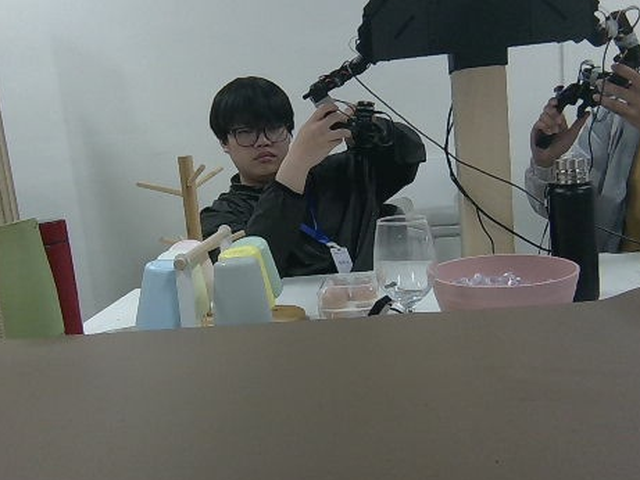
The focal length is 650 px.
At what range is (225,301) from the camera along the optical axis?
782 millimetres

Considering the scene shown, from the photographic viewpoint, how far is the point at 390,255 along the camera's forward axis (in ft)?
2.48

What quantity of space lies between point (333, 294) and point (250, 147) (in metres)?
0.65

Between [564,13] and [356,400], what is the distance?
97.5 centimetres

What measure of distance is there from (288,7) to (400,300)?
6.448ft

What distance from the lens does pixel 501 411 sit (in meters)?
0.45

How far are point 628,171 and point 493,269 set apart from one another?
74.8cm

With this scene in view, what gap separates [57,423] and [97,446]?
0.211ft

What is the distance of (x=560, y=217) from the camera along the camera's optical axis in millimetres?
1011

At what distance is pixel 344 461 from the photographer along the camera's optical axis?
405mm

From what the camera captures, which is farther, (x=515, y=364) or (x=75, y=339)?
(x=75, y=339)

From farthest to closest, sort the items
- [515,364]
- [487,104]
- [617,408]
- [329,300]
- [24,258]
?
[487,104] → [329,300] → [24,258] → [515,364] → [617,408]

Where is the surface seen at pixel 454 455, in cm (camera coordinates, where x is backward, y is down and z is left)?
(-40.0, 13.4, -8.3)

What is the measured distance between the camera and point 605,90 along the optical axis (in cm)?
128.0

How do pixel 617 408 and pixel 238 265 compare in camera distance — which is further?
pixel 238 265

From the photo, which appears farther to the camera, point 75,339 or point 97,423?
point 75,339

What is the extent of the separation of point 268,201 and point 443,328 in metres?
0.70

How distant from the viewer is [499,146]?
1.24m

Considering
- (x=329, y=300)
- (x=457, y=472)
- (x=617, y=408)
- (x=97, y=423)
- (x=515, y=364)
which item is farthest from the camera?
(x=329, y=300)

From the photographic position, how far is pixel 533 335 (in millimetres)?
600

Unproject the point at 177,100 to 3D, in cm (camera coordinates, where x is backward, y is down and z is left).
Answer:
(-254.8, -55.2, 56.5)

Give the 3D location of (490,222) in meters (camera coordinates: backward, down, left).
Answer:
(-1.256, -0.033, -0.330)

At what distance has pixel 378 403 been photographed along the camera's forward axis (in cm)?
48.5
